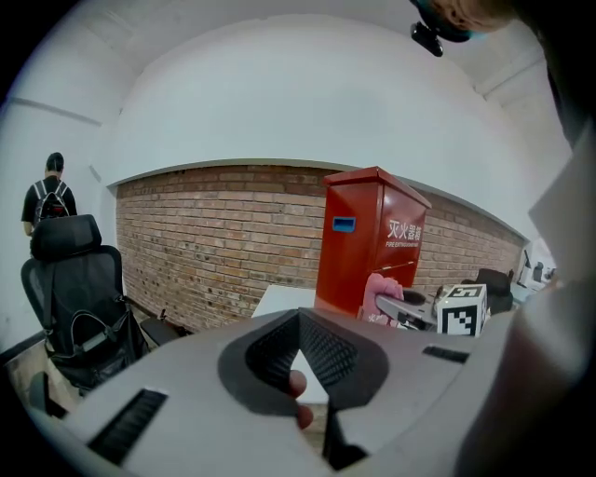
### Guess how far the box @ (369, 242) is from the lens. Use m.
0.281m

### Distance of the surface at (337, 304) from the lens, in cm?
36.2cm

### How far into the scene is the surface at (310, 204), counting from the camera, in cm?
76.1cm

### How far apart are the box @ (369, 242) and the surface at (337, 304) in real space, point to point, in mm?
196mm

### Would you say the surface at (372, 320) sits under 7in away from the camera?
no

